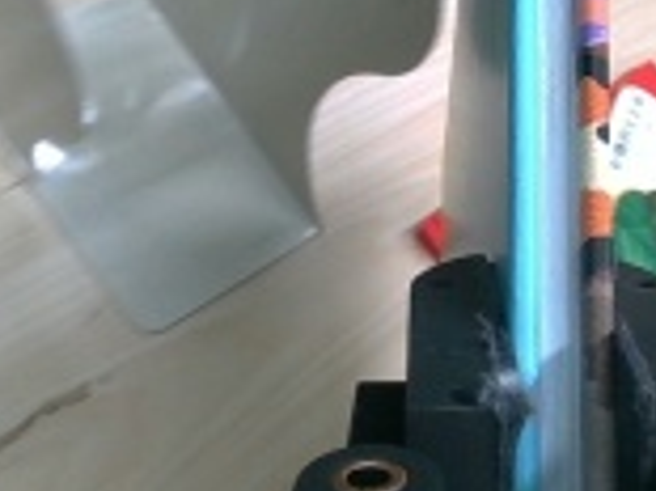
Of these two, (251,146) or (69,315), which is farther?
(251,146)

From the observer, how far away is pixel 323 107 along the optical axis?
414 mm

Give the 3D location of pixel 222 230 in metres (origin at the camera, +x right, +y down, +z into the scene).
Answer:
(-0.041, -0.006, 0.377)

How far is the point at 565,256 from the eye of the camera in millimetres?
89

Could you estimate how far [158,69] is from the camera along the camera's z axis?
0.398 meters

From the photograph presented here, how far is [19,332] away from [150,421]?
56 millimetres

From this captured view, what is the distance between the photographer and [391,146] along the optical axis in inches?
16.35

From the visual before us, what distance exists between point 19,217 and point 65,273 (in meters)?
0.027

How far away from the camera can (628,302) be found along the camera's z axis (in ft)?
0.304

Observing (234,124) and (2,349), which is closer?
(2,349)

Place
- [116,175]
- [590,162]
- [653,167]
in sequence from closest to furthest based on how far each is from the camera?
1. [590,162]
2. [116,175]
3. [653,167]

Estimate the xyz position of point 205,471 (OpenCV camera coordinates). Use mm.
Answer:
(-43, 82, 339)

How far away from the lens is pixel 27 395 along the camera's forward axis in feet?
1.101

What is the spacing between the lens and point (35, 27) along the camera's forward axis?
0.254m

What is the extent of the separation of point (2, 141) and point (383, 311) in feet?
0.525

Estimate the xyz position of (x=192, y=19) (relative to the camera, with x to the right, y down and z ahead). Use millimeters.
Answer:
(-53, -92, 386)

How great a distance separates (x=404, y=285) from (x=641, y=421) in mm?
313

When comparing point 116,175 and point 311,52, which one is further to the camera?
point 116,175

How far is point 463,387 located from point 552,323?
0.013 meters

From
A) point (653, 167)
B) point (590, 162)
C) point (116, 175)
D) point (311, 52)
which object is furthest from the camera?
point (653, 167)

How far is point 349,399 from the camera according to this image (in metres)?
0.363

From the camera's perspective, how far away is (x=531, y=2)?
99mm
